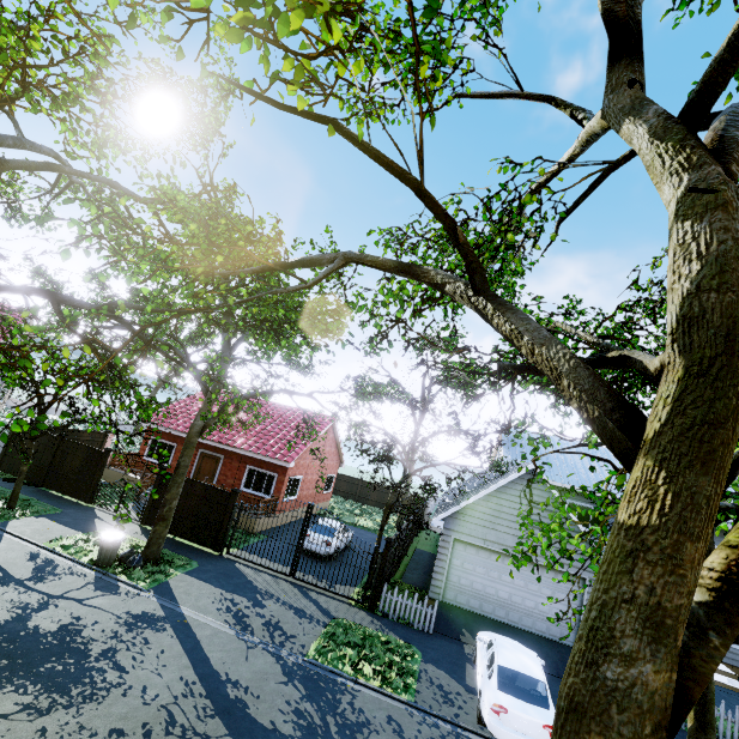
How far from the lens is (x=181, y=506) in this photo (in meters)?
16.5

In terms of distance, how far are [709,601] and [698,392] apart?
111 centimetres

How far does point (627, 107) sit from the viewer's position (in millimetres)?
3259

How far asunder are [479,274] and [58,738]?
9.74 metres

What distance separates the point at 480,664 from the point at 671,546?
1156 centimetres

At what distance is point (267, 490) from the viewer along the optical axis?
71.1ft

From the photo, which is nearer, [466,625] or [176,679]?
[176,679]

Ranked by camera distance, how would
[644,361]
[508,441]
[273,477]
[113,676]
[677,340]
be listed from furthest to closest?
[508,441], [273,477], [113,676], [644,361], [677,340]

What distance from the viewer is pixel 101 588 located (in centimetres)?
1114

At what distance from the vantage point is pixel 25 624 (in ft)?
28.9

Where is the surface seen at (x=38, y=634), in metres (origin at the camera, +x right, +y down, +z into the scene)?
(-7.46, 5.98, 8.59)

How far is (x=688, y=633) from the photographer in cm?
196

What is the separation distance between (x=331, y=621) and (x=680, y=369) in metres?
13.6

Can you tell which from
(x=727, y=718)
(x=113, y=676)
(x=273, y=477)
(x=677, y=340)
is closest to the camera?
(x=677, y=340)

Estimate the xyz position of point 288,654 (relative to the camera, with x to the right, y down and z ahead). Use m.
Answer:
(-2.21, 7.73, 10.31)

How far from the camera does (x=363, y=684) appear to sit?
979cm

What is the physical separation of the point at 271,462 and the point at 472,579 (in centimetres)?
1225

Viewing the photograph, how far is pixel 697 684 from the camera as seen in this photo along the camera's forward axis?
1.86 meters

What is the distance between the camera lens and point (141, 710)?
7244 mm

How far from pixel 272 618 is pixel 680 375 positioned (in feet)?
43.5

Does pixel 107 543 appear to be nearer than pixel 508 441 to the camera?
Yes

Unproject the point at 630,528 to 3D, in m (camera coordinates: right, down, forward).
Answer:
(1.36, 0.83, 1.99)
